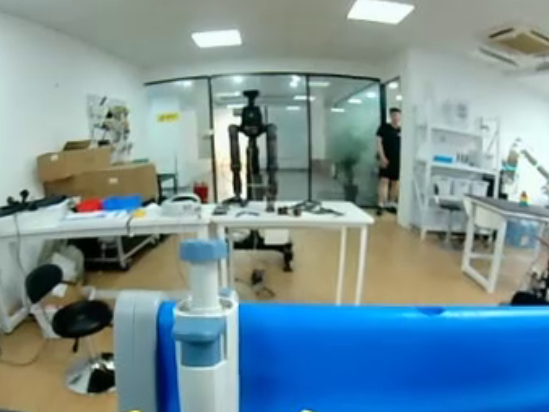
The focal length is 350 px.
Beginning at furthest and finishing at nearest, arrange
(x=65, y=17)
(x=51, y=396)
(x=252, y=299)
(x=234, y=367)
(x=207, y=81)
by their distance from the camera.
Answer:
(x=207, y=81) → (x=65, y=17) → (x=252, y=299) → (x=51, y=396) → (x=234, y=367)

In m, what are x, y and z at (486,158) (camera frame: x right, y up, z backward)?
(2.921, 0.827, -4.116)

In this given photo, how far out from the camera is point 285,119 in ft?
18.374

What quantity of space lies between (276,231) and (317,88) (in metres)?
3.349

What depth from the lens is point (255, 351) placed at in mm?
142

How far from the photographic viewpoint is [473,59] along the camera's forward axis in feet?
13.073

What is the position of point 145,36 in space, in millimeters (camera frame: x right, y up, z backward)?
(-1498, 2270, -3839)

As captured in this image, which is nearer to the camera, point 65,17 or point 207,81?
point 65,17

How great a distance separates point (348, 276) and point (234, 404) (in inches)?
112.65

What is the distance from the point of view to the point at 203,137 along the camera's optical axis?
18.422ft

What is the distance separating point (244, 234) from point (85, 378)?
2032 millimetres

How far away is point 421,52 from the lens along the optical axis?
4069 millimetres

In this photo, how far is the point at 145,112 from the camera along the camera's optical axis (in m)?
5.446

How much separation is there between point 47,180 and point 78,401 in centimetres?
206.1

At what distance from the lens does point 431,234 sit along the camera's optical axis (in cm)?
425.3

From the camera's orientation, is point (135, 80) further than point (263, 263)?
Yes

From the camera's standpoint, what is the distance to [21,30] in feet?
7.395
